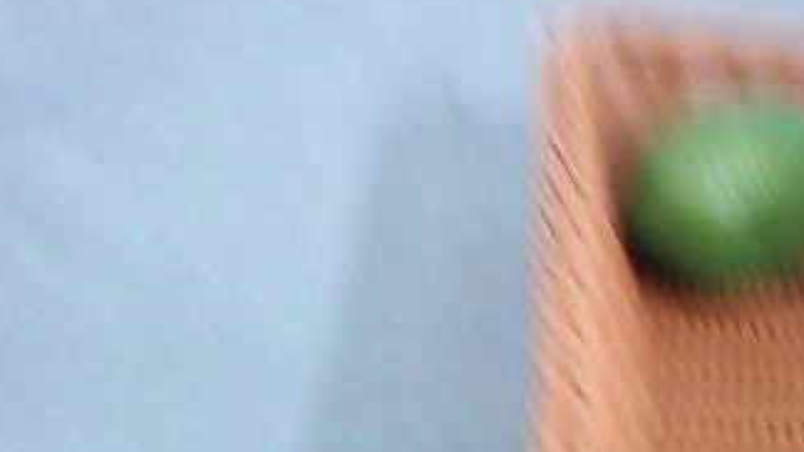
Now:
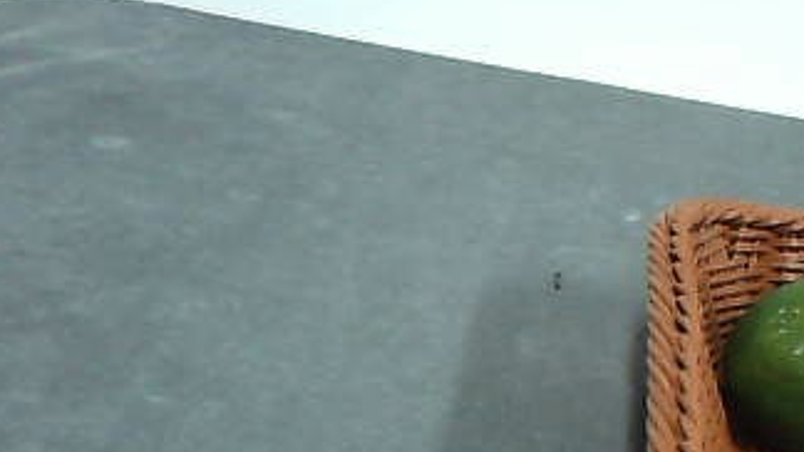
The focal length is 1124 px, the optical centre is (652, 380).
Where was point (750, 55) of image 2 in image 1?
out of view
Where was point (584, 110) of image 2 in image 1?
out of view
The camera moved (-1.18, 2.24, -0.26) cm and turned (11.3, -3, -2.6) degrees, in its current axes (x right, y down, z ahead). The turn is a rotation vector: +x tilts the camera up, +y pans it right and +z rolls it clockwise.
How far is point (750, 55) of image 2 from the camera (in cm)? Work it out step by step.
Same point in image 1: out of view, so can't triangulate
Estimated depth ≈ 71.0 cm
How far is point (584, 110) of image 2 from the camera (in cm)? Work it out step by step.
Same point in image 1: out of view, so can't triangulate
Estimated depth ≈ 67.5 cm
